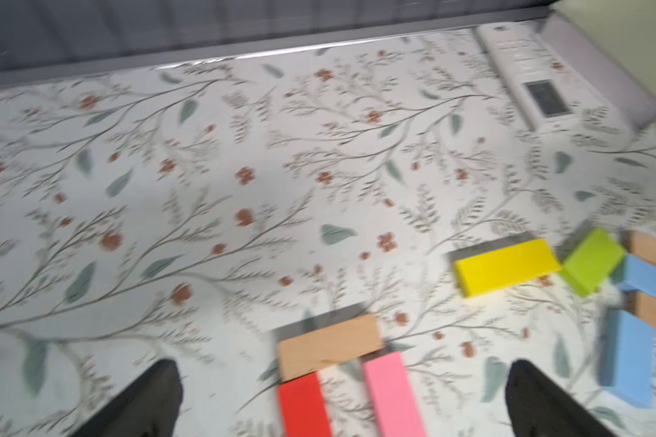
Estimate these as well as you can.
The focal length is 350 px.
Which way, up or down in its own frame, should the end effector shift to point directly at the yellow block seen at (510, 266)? down
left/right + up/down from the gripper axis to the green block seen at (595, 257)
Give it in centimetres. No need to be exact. right 23 centimetres and down 11 centimetres
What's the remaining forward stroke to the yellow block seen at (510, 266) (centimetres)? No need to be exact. 17 centimetres
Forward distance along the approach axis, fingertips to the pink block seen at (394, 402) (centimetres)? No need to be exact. 8 centimetres
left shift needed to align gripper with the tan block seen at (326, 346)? yes
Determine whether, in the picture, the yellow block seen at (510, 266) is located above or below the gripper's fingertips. above
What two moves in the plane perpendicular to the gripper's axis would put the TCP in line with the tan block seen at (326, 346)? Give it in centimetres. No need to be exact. left 1 centimetre and down 12 centimetres
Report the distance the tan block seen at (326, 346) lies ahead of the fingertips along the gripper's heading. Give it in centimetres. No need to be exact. 11 centimetres
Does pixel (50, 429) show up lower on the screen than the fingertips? yes
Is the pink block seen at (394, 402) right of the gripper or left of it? right
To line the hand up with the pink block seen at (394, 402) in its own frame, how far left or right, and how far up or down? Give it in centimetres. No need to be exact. right 4 centimetres and down 15 centimetres
